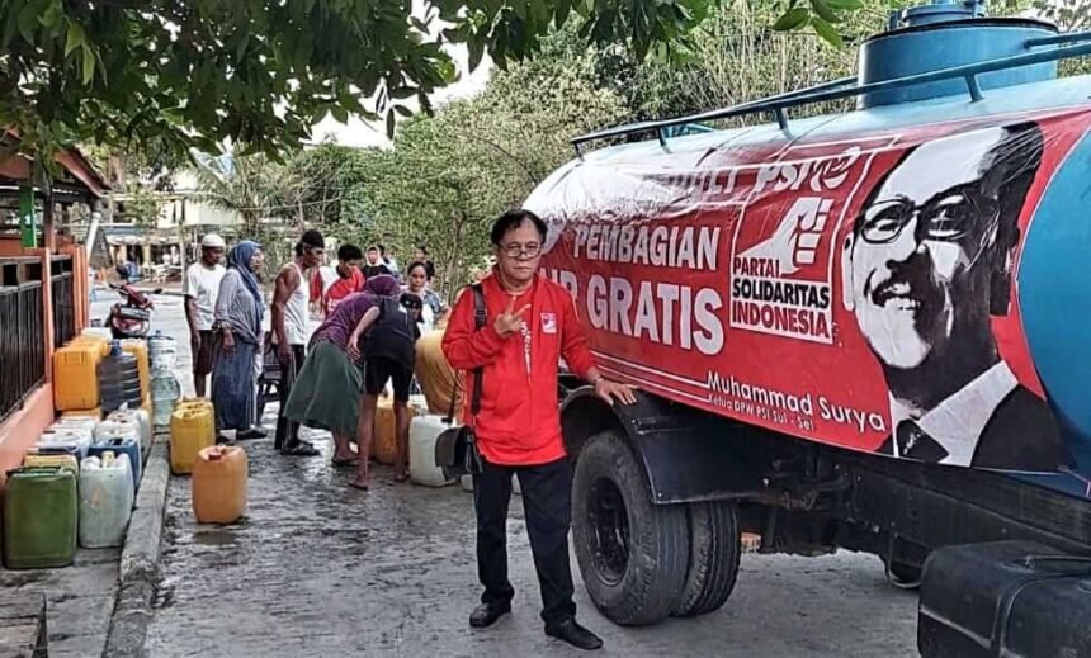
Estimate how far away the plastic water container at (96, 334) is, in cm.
1171.1
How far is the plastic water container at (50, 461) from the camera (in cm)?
641.0
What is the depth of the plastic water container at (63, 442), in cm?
716.8
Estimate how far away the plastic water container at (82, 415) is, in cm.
884.4
